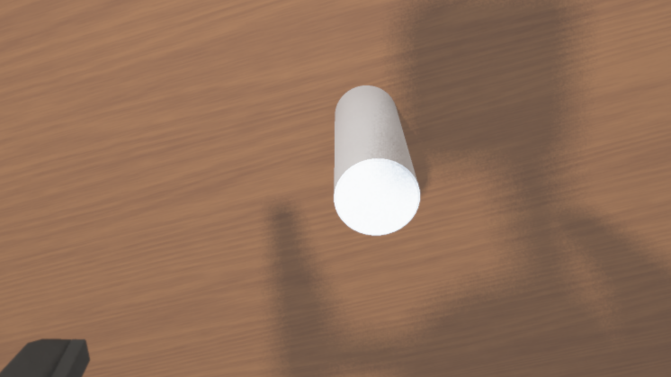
1. how far till the fingertips are even with the cylinder
A rough figure will do.
98mm
2. Given the gripper's current pointing direction, how far ahead of the fingertips is the spot at pixel (43, 93)? A rough figure will do.
183mm
3. Tell me how to nudge the arm so it's aiming right at the spot at pixel (228, 23). A rough figure will do.
49mm to the left and 11mm up
4. Which direction, left or right, aligns the end effector with the spot at pixel (519, 330)?
right
5. So is the spot at pixel (43, 93) left of the fingers, or right of them?
left
